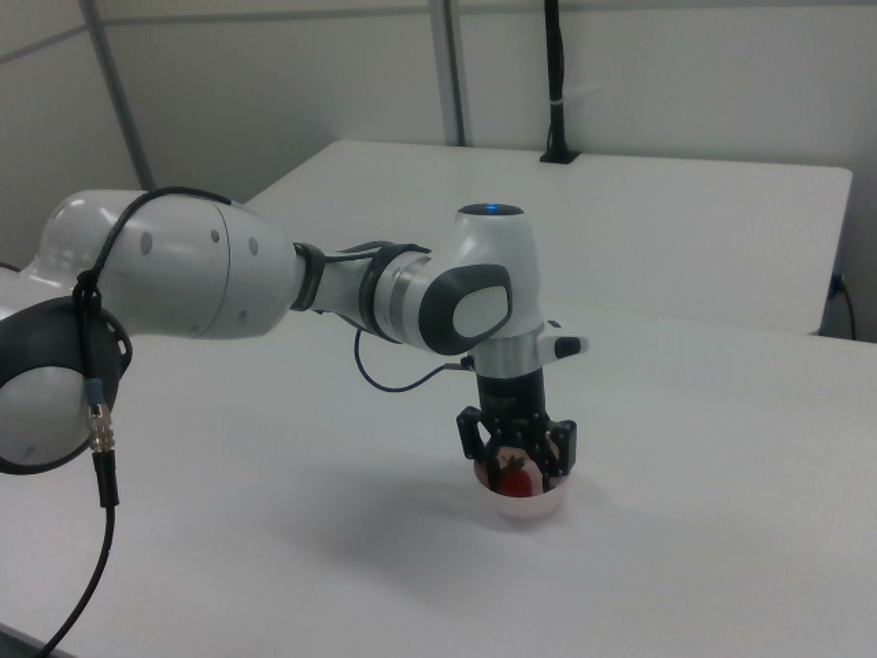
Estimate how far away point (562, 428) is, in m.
0.915
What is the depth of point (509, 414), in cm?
90.5
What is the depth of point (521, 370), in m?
0.880
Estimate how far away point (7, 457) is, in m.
0.512
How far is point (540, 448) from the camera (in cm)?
95.3
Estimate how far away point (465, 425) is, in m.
0.972
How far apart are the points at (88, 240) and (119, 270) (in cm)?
2.8
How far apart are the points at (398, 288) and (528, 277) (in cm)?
14.0
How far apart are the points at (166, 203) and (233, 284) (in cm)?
7.5
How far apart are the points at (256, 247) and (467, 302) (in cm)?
22.9
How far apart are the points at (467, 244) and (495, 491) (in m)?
0.335
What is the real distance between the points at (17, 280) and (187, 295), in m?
0.113
